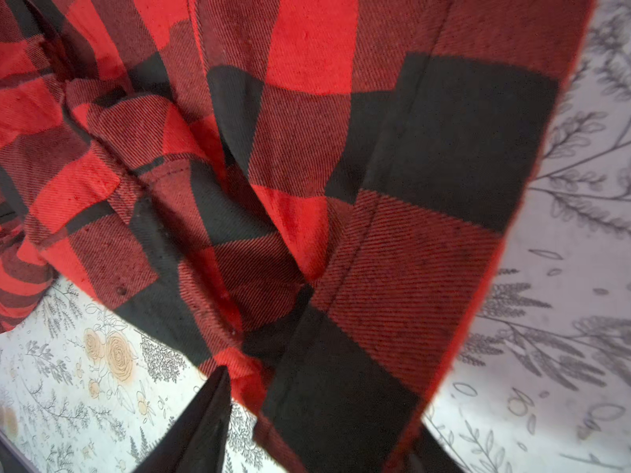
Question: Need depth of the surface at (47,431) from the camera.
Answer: approximately 11.1 in

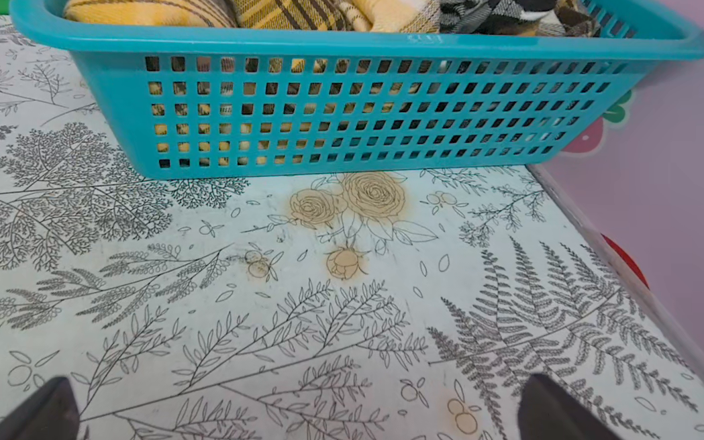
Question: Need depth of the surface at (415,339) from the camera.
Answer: approximately 9.0 in

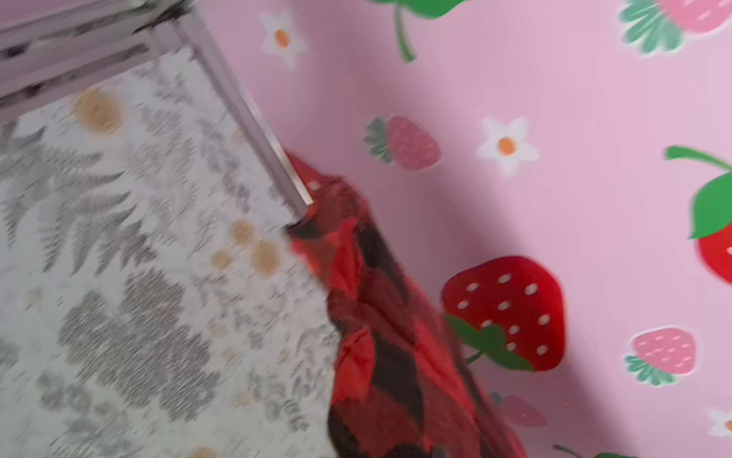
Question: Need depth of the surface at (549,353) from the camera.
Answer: approximately 20.9 in

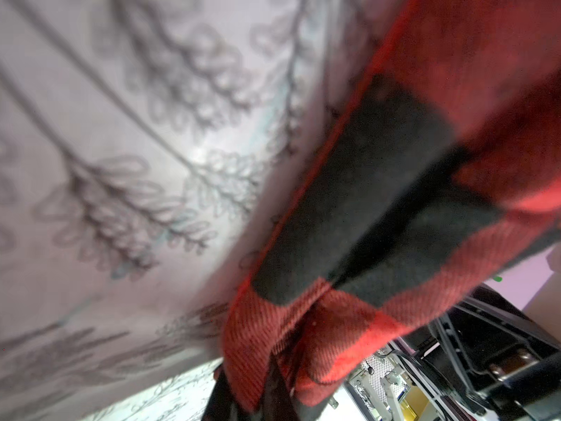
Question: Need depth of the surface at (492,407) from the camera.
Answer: approximately 8.3 in

